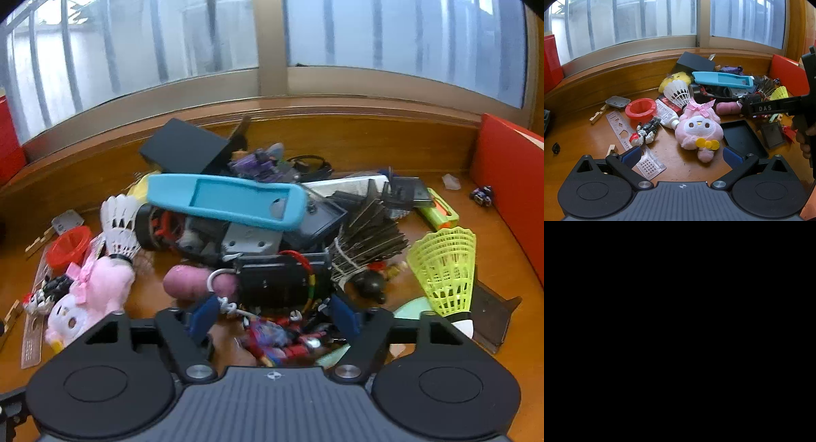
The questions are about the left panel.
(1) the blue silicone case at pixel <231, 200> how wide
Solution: I'd estimate 1.4 inches.
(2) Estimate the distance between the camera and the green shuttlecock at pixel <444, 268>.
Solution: 5.8 inches.
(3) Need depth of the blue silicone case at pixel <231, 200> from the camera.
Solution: The camera is 7.5 inches from the blue silicone case at pixel <231, 200>.
